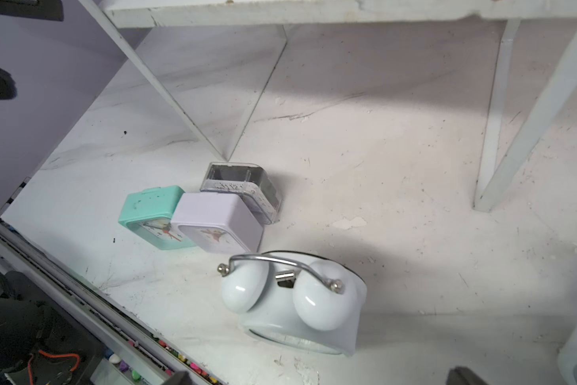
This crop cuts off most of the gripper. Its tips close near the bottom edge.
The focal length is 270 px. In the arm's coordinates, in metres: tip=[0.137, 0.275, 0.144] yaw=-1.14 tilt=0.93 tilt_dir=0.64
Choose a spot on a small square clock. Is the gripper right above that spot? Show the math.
Small square clock: at (149, 206)
Where the gripper would land: (363, 374)
Error right in the image ~ -0.183 m
Error up in the image ~ 0.129 m
Image right, in the arm's axes = (cos(yaw), sin(yaw)) = (cos(-1.14), sin(-1.14)) = (0.418, -0.909)
Image up, in the arm's axes = (-sin(yaw), cos(yaw)) = (0.909, 0.418)
Move = error right * image right + error up * image up = -0.183 * (0.418, -0.909) + 0.129 * (0.909, 0.418) = (0.041, 0.220) m
Goal = tip + move = (0.137, 0.275) + (0.041, 0.220) = (0.178, 0.495) m
Length of the move = sqrt(0.041**2 + 0.220**2) = 0.224 m
Lined up (within 0.02 m)? 0.224 >= 0.02, so no
